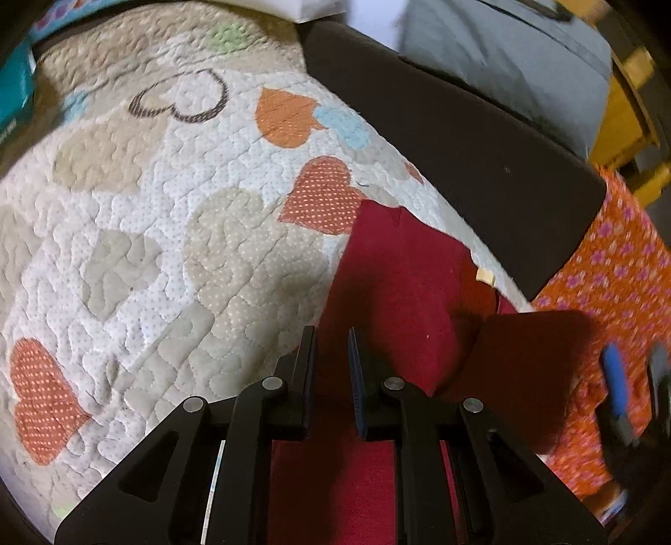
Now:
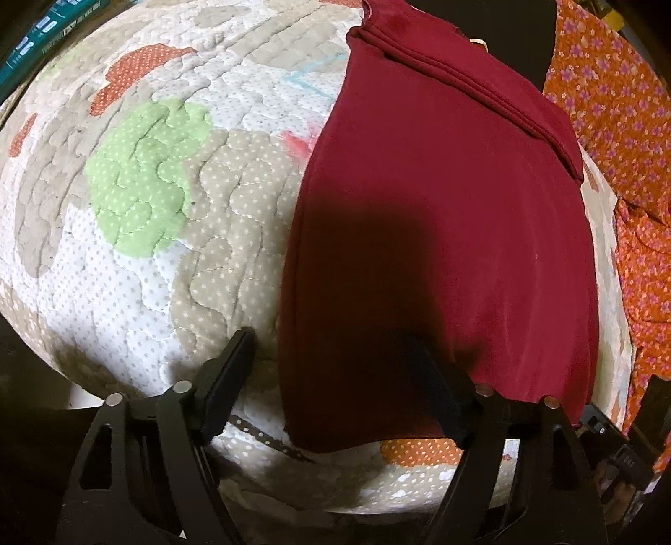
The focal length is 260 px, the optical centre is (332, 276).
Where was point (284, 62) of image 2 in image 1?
hidden
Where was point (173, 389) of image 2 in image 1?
on the gripper
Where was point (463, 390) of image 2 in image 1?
on the gripper
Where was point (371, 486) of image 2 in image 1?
out of view
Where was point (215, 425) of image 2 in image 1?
on the gripper
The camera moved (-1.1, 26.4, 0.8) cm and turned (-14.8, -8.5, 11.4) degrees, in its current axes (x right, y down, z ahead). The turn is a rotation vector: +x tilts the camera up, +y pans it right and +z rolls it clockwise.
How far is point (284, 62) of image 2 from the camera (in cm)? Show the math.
In image 1: hidden, so can't triangulate
Estimated depth ≈ 15.7 cm
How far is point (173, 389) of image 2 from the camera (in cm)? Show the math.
In image 1: it moves with the camera, so can't triangulate
Estimated depth ≈ 6.8 cm
